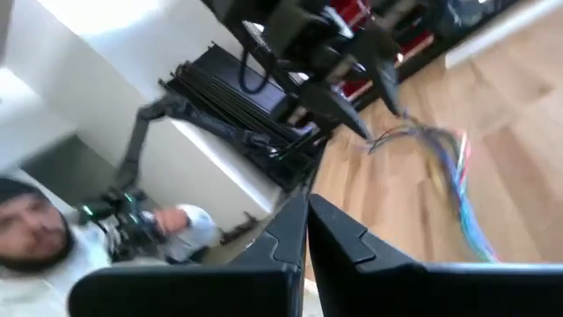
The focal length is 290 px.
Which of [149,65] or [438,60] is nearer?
[438,60]

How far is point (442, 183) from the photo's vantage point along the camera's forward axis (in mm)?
340

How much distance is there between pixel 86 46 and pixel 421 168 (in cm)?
216.3

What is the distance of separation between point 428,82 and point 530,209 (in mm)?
383

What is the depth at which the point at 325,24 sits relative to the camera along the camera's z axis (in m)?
0.274

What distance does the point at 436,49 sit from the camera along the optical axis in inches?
24.41

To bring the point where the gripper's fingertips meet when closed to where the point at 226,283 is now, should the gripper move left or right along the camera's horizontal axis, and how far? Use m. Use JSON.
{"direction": "left", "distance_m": 0.017}

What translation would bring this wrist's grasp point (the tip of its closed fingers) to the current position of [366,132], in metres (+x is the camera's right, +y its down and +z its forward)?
(0.074, -0.045, 0.174)

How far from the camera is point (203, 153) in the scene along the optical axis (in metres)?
2.252

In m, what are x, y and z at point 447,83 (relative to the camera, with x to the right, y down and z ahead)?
(0.298, -0.137, 0.507)

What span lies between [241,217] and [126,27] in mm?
1675

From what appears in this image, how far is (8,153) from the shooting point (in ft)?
6.475

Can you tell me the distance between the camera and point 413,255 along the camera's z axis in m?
0.297

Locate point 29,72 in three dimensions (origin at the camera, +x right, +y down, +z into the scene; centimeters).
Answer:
(-178.4, -61.4, 199.7)

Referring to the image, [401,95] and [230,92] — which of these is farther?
[230,92]

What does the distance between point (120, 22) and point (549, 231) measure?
7.759 ft

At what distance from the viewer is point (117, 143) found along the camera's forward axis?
2216 mm

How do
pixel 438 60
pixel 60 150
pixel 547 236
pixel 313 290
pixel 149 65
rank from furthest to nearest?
pixel 60 150 → pixel 149 65 → pixel 438 60 → pixel 313 290 → pixel 547 236

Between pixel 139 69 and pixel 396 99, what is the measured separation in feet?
6.783

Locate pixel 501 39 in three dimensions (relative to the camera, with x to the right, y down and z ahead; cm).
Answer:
(37.2, -20.3, 47.5)

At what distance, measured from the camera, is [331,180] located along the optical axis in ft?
1.884

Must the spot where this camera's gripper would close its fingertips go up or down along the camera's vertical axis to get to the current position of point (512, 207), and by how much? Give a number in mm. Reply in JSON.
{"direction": "down", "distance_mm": 25}

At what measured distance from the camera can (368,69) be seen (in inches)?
10.76

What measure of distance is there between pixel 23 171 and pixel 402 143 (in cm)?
261.8

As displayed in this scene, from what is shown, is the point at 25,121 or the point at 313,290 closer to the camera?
the point at 313,290

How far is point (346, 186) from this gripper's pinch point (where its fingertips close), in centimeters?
41.8

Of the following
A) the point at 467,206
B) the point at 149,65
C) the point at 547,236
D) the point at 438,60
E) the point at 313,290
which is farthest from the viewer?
the point at 149,65
